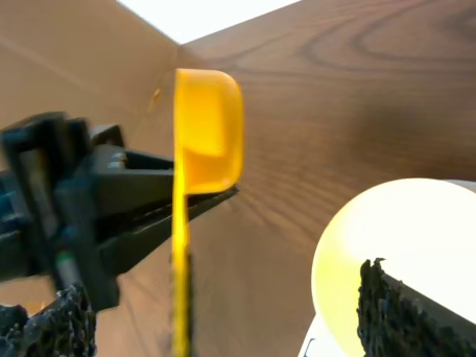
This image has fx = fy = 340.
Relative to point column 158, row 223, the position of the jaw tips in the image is lower.
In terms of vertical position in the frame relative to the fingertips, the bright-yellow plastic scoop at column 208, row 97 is further up.
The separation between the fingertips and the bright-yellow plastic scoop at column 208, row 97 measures 0.091 m.
